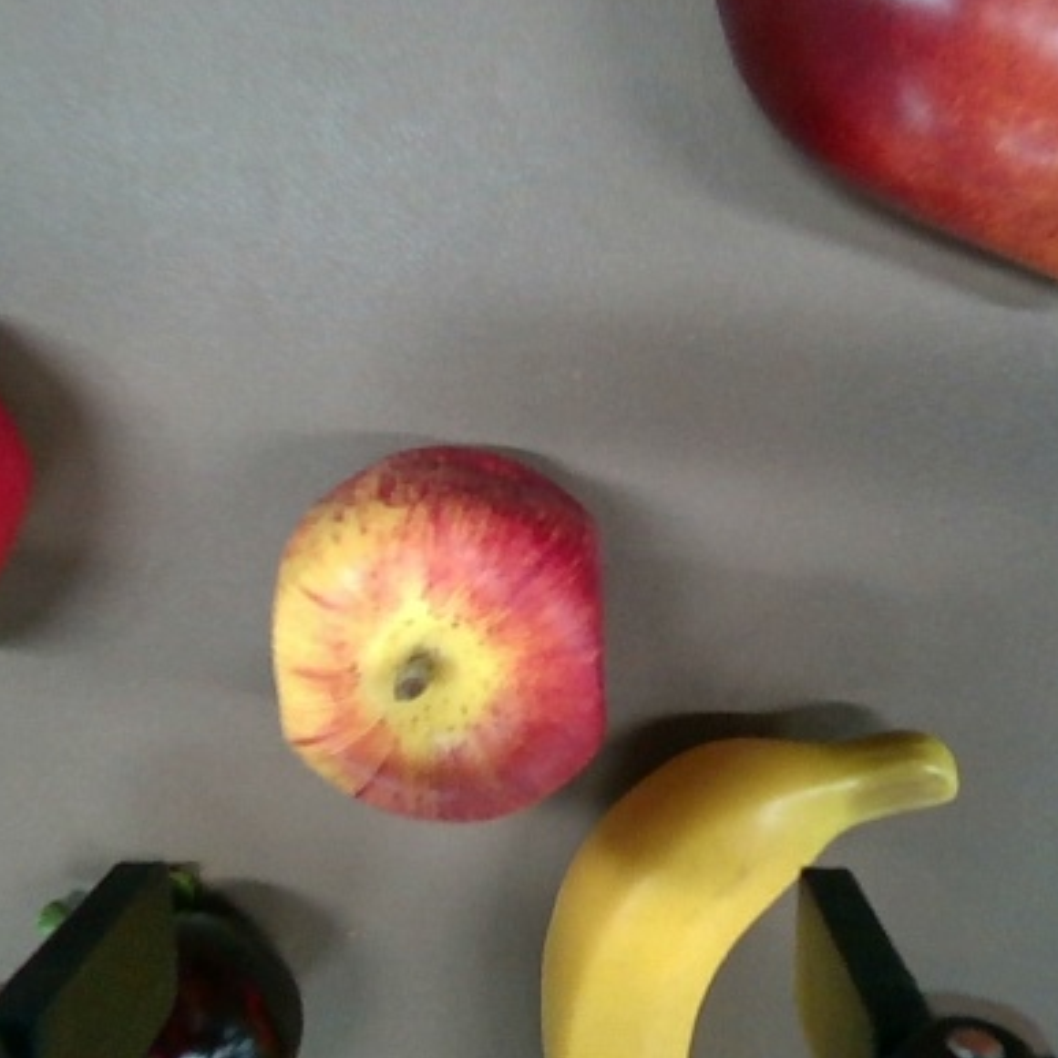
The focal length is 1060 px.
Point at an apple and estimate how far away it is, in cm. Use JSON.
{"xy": [441, 580], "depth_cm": 18.5}
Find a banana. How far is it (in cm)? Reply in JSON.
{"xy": [690, 857], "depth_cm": 22.7}
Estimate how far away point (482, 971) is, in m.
0.27
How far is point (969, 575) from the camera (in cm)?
24.5
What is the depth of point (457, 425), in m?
0.24
